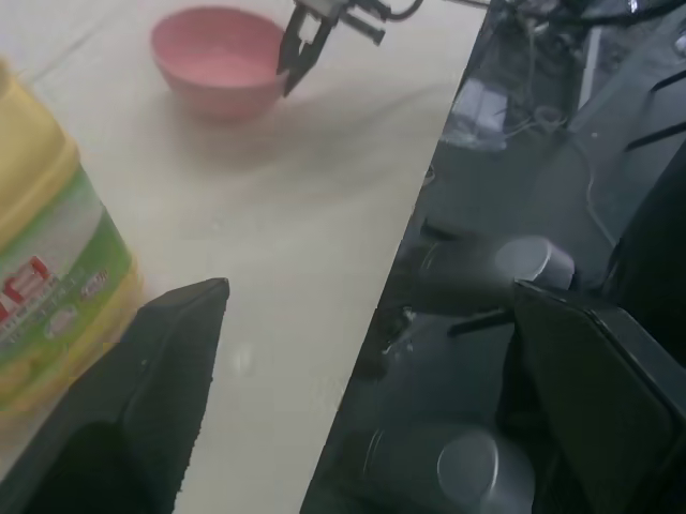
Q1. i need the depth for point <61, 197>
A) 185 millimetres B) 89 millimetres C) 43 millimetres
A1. A)

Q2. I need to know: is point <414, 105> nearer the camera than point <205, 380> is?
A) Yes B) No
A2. B)

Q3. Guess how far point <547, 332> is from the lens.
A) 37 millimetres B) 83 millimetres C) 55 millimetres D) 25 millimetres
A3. B)

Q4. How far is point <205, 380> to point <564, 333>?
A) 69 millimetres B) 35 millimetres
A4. A)

